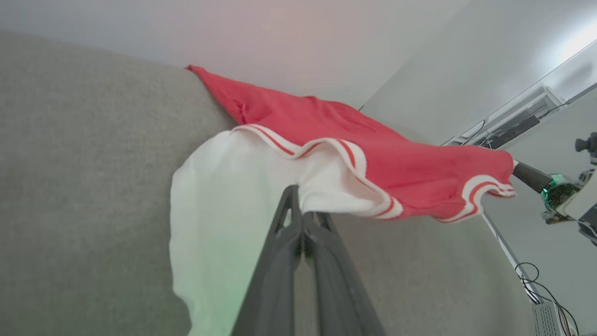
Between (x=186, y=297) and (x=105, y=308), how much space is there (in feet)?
0.148

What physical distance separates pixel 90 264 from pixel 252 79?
1.283ft

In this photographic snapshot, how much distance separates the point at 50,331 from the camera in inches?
5.15

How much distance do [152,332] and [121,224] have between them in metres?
0.073

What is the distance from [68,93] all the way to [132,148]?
0.077m

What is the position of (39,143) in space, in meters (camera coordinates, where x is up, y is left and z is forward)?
(0.018, 0.189, 0.180)

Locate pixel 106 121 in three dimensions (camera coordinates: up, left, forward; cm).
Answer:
(4.1, 16.9, 22.0)

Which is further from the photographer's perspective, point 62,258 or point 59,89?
point 59,89

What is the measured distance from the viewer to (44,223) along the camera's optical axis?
0.509 feet

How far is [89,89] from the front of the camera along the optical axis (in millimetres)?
231

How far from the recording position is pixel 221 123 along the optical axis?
0.297 metres

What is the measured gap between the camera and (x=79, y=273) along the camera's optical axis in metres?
0.151

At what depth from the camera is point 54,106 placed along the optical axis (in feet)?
0.665

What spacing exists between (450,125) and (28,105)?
1.044 m

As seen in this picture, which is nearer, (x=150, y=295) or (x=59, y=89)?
(x=150, y=295)

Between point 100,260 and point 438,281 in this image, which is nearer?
point 100,260

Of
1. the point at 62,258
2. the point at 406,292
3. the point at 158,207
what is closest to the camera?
the point at 62,258

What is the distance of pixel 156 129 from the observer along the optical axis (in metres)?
0.244

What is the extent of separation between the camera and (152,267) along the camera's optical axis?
0.571ft

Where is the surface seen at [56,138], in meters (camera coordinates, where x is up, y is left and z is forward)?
(0.022, 0.184, 0.189)

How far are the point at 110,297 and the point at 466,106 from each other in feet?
3.246

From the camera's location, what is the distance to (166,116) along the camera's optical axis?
0.261m

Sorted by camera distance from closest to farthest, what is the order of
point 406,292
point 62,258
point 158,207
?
1. point 62,258
2. point 158,207
3. point 406,292
